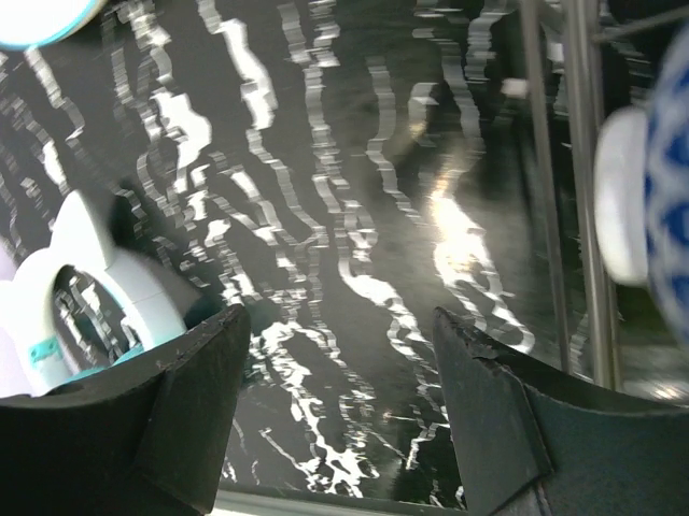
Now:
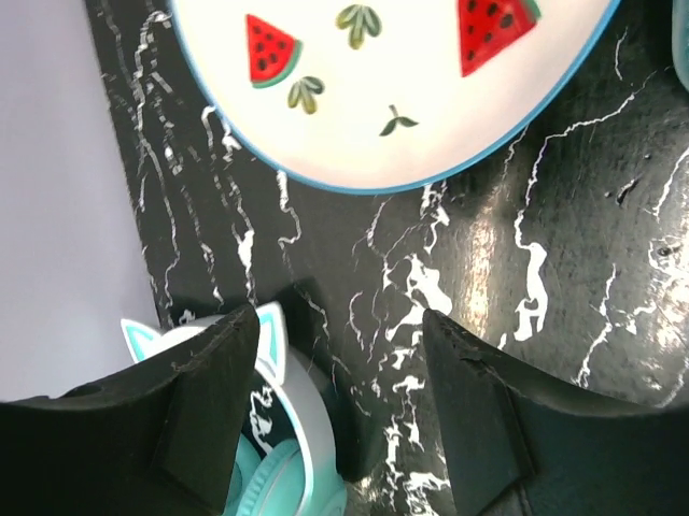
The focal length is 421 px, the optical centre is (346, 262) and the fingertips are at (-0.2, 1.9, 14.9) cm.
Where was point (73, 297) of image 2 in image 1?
out of view
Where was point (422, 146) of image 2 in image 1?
out of view
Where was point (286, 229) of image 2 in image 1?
[69, 124]
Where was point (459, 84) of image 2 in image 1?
out of view
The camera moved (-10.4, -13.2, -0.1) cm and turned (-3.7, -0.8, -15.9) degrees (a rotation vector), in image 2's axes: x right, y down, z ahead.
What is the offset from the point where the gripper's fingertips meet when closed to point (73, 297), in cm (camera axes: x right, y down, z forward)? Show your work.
Match in image 1: out of view, so can't triangulate
Estimated depth ≈ 31.9 cm
Right of the camera ≈ -20.9 cm
Down from the camera ≈ 2.7 cm
Offset = (right, down, depth) - fingertips = (-20.9, 2.7, 31.9) - (-0.2, 1.9, 14.9) = (-20.7, 0.8, 17.0) cm
Would the fingertips close on that exact spot? no
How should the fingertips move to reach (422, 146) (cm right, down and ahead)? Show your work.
Match in image 1: out of view, so can't triangulate
Estimated depth ≈ 18.8 cm
Right of the camera = (x - centre x) · depth / focal length = (422 - 346) · 18.8 / 421 = 3.4 cm
Down from the camera = (y - centre y) · depth / focal length = (146 - 262) · 18.8 / 421 = -5.2 cm
Offset = (right, down, depth) - fingertips = (3.4, -5.2, 18.8) - (-0.2, 1.9, 14.9) = (3.6, -7.1, 3.9) cm
Would the fingertips close on that exact spot? no
